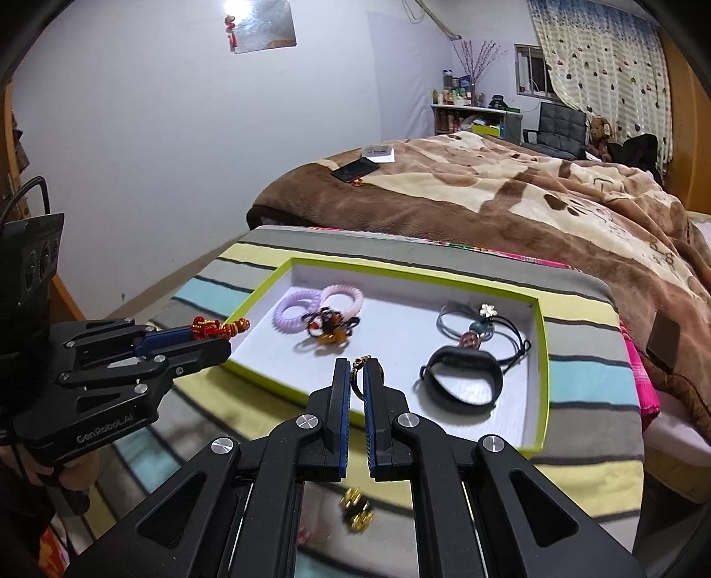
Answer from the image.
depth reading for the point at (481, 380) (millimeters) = 201
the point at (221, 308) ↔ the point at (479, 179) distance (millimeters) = 766
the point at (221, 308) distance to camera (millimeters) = 317
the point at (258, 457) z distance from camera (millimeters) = 67
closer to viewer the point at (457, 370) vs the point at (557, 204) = point at (457, 370)
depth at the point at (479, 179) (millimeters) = 708
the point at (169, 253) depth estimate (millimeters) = 1254
